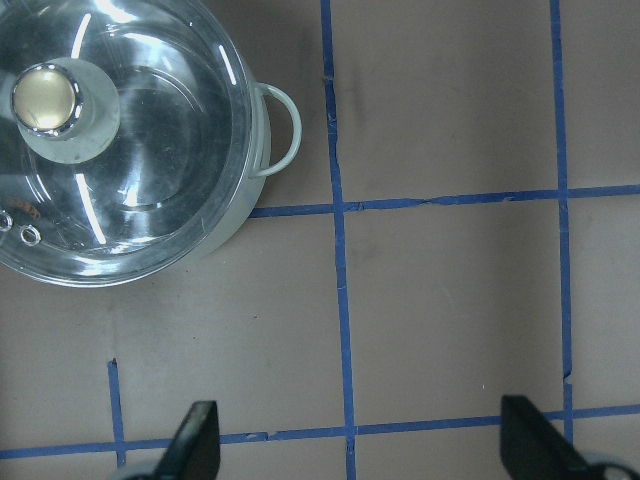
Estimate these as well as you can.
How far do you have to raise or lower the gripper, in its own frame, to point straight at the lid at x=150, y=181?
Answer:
up: 0.086 m
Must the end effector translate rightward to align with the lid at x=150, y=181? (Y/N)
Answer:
N
